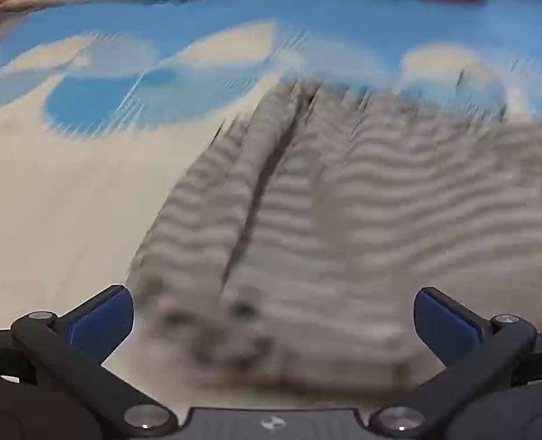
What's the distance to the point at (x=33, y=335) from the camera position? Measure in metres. 0.083 m
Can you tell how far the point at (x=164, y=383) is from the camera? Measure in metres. 0.224 m
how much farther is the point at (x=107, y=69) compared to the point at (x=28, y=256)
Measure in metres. 0.238 m
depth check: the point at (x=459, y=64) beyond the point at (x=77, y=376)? Yes
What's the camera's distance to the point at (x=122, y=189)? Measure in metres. 0.345 m
